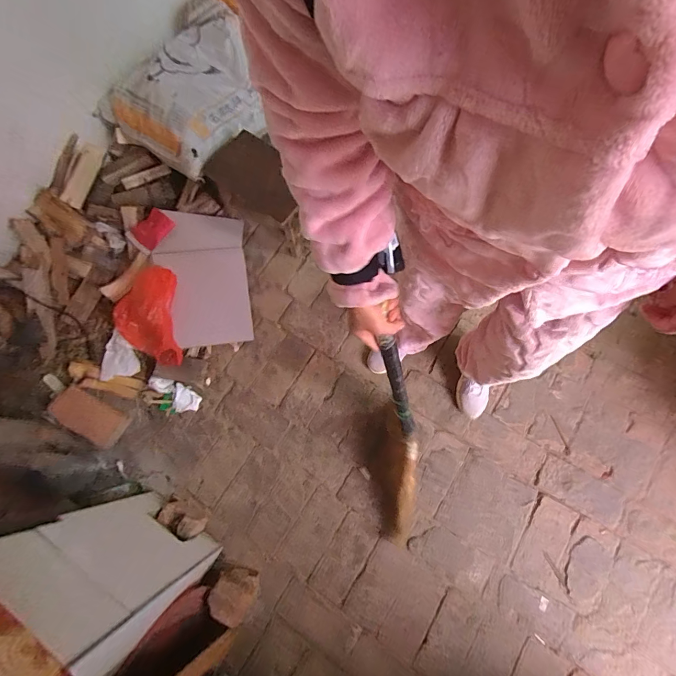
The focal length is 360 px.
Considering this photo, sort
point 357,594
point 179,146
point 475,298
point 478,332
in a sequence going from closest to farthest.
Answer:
1. point 475,298
2. point 478,332
3. point 357,594
4. point 179,146

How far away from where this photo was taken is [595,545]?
1016 mm

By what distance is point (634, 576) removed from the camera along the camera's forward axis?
0.991 m

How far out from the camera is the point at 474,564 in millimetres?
1026

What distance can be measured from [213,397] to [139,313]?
0.352 meters

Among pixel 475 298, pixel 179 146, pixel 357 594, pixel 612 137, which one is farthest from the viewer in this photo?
pixel 179 146

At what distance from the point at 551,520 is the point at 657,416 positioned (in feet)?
1.544

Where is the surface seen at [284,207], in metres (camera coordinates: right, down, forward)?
(-0.166, -0.405, 1.121)

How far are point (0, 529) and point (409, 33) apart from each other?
91.9 centimetres

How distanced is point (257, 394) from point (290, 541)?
454mm

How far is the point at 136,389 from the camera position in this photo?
122.2 centimetres

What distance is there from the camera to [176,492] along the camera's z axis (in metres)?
1.113

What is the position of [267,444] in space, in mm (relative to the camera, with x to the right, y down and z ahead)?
(-227, 341, 1159)

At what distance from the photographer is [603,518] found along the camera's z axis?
1038mm

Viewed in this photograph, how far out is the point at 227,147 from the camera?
119.1 cm

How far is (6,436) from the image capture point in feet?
3.182

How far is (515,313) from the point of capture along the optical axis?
56.9 cm

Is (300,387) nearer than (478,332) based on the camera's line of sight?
No

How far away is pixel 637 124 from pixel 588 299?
0.351 m

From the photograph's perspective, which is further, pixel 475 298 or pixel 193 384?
pixel 193 384

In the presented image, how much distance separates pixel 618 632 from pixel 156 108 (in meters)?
2.005

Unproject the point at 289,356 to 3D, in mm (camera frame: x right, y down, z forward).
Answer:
(-165, 62, 1236)

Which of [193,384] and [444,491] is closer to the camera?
[444,491]
